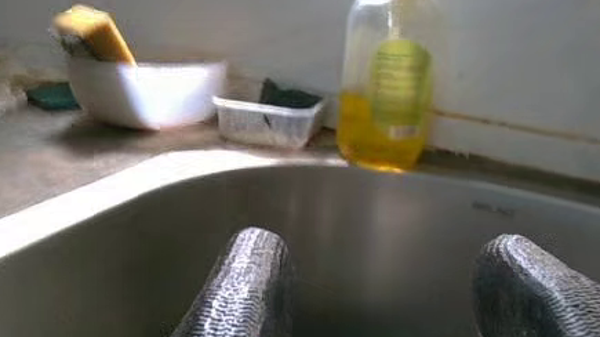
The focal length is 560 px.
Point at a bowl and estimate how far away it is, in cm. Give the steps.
Pixel: (151, 97)
Opposite edges: (73, 91), (211, 97)
Size in pixels = √((211 - 73)² + (97 - 91)²) = 138 px
Real size ≈ 11.1 cm
Depth = focal length · real size / size in pixels = 560 · 11.1 / 138 = 45.0 cm
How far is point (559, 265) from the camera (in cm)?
8.6
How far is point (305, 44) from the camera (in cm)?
47.9
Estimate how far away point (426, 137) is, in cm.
46.6
